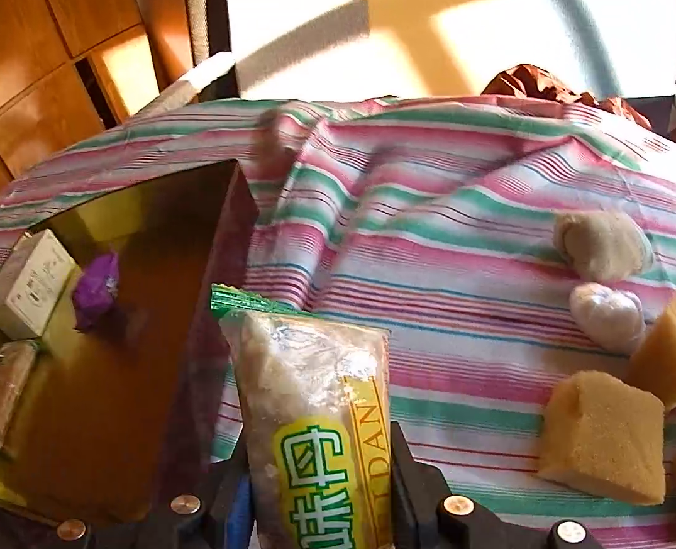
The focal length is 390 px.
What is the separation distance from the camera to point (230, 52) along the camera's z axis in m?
0.927

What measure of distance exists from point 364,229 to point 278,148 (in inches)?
5.88

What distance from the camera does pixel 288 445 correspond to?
0.278 feet

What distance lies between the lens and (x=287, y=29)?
2.754 ft

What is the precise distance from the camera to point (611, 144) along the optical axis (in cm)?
32.9

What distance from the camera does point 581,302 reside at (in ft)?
0.639

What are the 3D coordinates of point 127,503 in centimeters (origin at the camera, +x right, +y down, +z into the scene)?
(-12.3, 13.0, 17.2)

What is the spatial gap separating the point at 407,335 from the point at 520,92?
510 millimetres

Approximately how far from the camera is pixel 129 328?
26.6 cm

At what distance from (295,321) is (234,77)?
3.525 ft

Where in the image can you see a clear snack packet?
(323, 443)

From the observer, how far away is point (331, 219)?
30.7 cm

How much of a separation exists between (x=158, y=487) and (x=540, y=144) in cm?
41.2

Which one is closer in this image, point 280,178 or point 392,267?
point 392,267

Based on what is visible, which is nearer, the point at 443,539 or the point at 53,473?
the point at 443,539

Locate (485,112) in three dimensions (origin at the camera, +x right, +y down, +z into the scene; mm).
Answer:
(151, -170, 353)

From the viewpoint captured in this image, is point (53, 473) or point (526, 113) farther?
point (526, 113)

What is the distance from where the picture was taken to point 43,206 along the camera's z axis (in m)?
0.473
